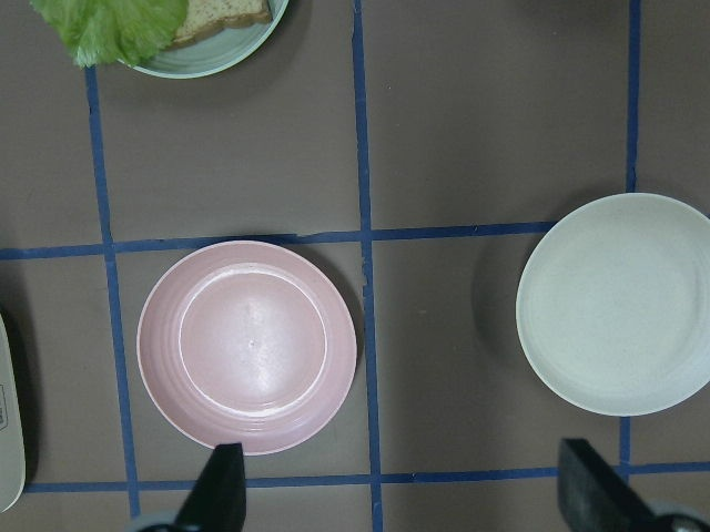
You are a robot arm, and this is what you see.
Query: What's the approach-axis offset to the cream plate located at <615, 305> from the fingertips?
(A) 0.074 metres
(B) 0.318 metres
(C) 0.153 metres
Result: (B) 0.318 metres
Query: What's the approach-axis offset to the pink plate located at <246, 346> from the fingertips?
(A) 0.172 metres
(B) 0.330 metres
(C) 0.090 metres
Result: (B) 0.330 metres
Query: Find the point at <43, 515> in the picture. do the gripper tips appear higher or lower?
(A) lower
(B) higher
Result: (B) higher
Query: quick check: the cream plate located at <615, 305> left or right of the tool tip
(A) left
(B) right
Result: (B) right
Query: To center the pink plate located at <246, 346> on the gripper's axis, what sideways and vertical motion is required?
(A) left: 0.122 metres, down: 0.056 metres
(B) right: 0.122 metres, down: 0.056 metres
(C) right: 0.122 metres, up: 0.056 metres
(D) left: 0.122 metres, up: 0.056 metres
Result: (A) left: 0.122 metres, down: 0.056 metres
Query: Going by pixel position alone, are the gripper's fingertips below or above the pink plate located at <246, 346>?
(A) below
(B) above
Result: (A) below
